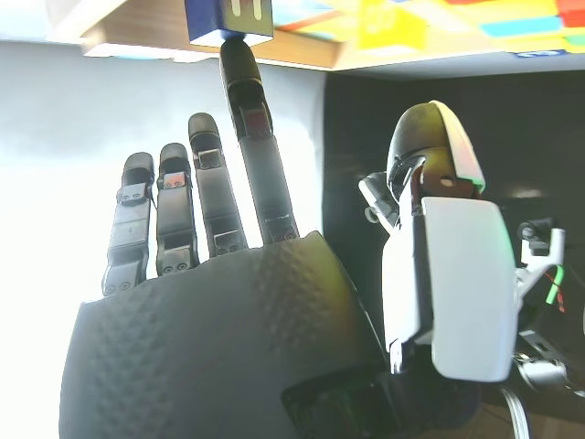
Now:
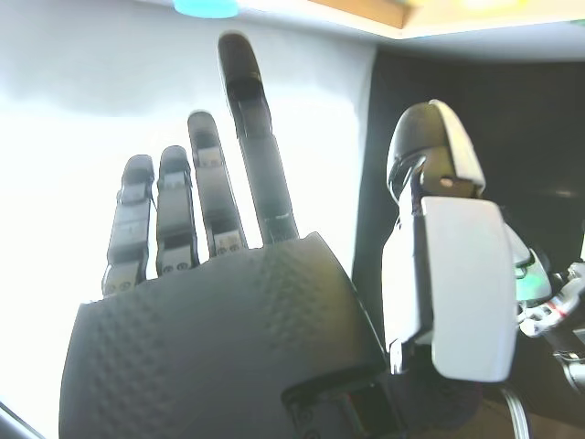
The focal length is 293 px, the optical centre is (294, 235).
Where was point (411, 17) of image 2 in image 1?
[341, 52]
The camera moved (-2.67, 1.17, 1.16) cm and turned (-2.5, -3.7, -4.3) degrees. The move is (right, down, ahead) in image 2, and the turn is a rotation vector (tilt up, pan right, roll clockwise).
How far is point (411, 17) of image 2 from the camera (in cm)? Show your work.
Same point in image 1: (341, 52)
Lens distortion: too large to triangulate
Depth ~ 23.3 cm
